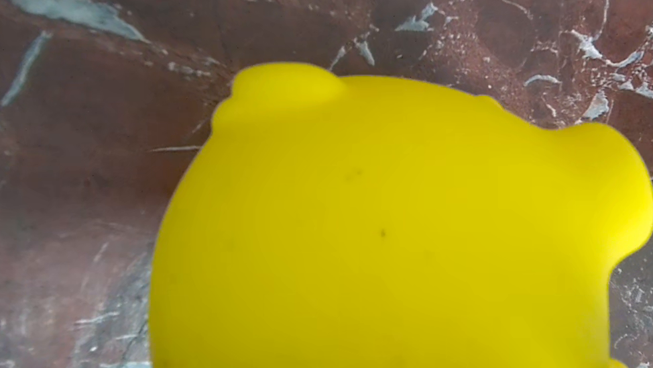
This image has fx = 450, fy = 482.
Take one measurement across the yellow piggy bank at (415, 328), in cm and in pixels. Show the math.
True span ≈ 8.4 cm
Edges: (150, 289), (610, 357)
Apparent span = √((610 - 150)² + (357 - 289)²) = 465 px
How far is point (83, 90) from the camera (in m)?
0.127
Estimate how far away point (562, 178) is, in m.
0.086
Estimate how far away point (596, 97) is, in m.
0.196
